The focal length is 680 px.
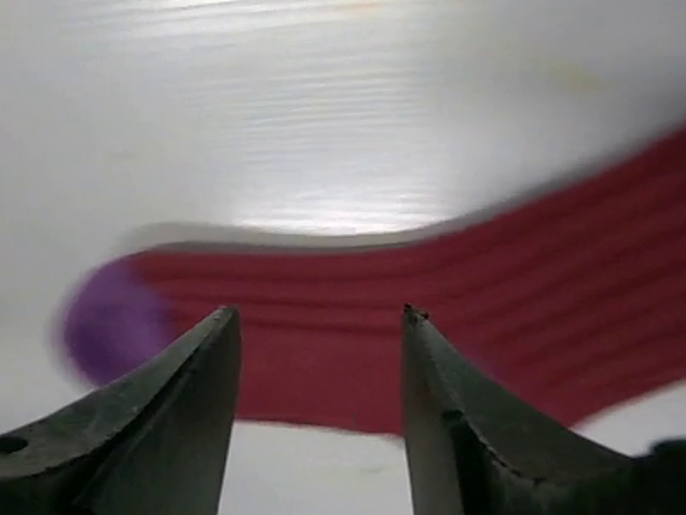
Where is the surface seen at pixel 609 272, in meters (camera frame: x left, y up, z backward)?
(-0.087, -0.005, -0.218)

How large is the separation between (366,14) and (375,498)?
197 millimetres

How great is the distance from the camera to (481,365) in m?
0.24

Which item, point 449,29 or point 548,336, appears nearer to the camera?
point 449,29

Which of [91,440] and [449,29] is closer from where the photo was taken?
[91,440]

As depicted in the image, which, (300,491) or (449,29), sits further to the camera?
(300,491)

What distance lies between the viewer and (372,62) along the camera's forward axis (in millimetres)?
219

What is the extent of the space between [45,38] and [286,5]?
100 millimetres

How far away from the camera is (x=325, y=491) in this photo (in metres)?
0.30

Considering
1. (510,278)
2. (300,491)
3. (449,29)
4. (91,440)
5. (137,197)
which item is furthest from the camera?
(300,491)

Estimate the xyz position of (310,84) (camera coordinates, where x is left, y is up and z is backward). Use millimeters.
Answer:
(11, 59, -229)

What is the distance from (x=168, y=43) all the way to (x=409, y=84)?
0.09 meters

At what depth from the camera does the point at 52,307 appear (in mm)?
304

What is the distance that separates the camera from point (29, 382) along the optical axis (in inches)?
12.93

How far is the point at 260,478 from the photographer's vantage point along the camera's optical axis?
12.06 inches

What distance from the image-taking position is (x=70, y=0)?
24.3cm

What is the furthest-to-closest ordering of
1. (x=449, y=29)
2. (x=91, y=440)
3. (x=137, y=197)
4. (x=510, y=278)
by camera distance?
1. (x=137, y=197)
2. (x=510, y=278)
3. (x=449, y=29)
4. (x=91, y=440)

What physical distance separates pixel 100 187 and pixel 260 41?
94 millimetres

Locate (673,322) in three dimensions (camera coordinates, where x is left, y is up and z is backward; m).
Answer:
(-0.106, -0.021, -0.215)

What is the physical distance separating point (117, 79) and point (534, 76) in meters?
0.15

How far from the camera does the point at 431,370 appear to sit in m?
0.11

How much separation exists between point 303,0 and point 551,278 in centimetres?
12.3

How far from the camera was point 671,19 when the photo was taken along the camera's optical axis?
18.9 centimetres
